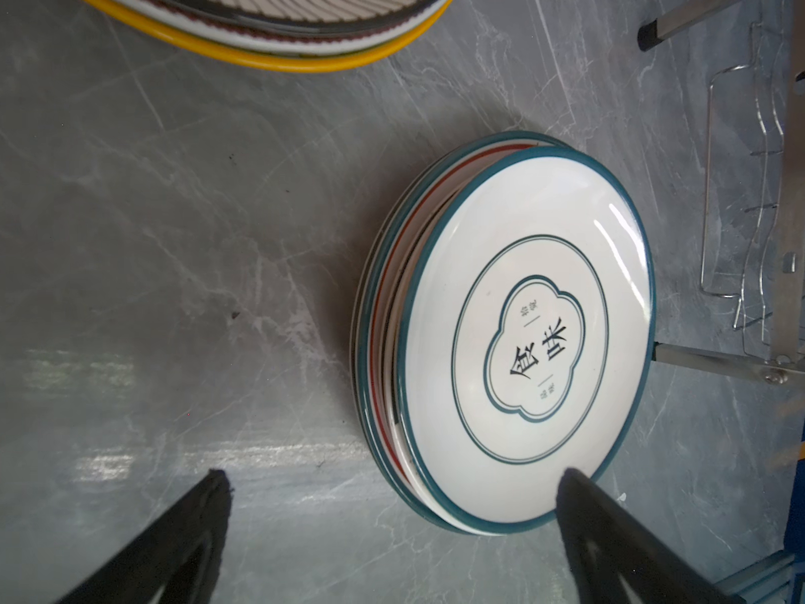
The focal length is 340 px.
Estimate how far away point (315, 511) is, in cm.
16.6
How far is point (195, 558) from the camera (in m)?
0.08
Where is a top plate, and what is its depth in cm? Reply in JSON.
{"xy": [527, 332], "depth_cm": 18.1}
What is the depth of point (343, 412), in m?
0.17
